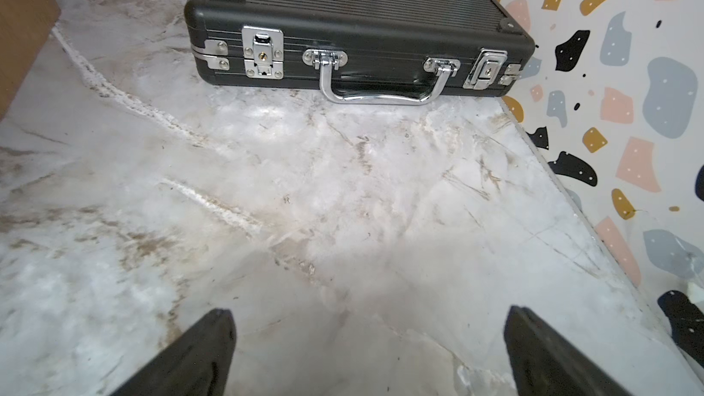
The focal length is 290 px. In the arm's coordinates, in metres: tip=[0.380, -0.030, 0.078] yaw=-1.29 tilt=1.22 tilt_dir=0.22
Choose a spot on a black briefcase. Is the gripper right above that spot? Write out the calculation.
Black briefcase: pixel (373, 22)
Spot straight below the gripper: (349, 365)
Gap right in the image ≈ -0.002 m
Gap up in the image ≈ 0.202 m
Image right, in the arm's axes = (cos(yaw), sin(yaw)) = (cos(-1.29), sin(-1.29)) = (0.277, -0.961)
Image up, in the arm's axes = (-sin(yaw), cos(yaw)) = (0.961, 0.277)
Move = gap right × image right + gap up × image up = -0.002 × (0.277, -0.961) + 0.202 × (0.961, 0.277) = (0.194, 0.058) m
Target = tip + move = (0.380, -0.030) + (0.194, 0.058) = (0.574, 0.028) m
Length of the move = √(0.194² + 0.058²) = 0.202 m
Lined up (within 0.02 m)? 0.202 ≥ 0.02, so no
